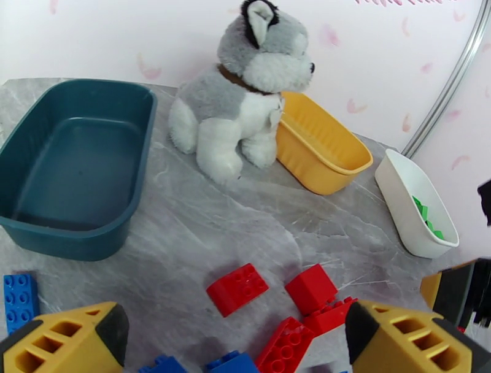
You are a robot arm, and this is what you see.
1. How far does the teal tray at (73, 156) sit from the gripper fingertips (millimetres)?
approx. 291mm
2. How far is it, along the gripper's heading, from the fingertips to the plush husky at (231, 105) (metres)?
approx. 0.234m
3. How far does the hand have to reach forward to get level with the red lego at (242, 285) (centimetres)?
approx. 10.0cm
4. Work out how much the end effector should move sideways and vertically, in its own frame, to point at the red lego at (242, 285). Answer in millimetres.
right 2mm, then down 91mm
